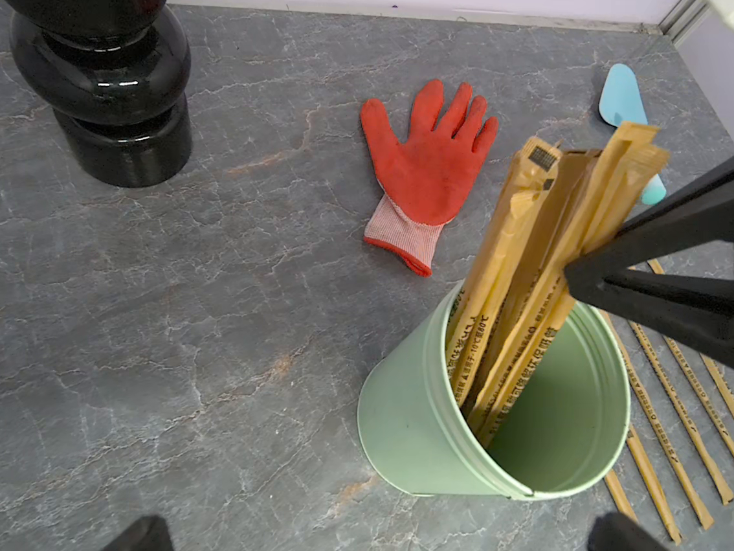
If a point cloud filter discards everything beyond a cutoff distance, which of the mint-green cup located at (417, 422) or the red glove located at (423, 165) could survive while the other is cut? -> the mint-green cup
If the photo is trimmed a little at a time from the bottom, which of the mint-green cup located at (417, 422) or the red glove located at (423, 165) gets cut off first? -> the mint-green cup
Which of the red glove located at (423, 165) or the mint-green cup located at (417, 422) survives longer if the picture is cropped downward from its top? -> the mint-green cup
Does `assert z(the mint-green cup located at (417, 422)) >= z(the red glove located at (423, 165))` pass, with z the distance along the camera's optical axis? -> no
